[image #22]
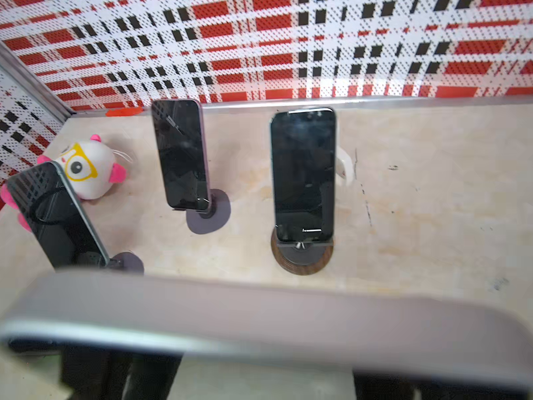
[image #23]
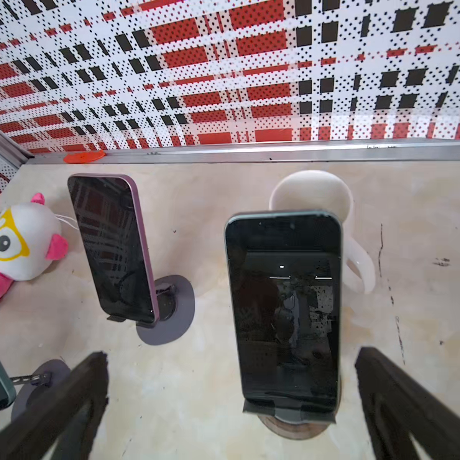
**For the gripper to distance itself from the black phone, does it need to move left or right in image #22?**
right

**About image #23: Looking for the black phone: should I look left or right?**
left

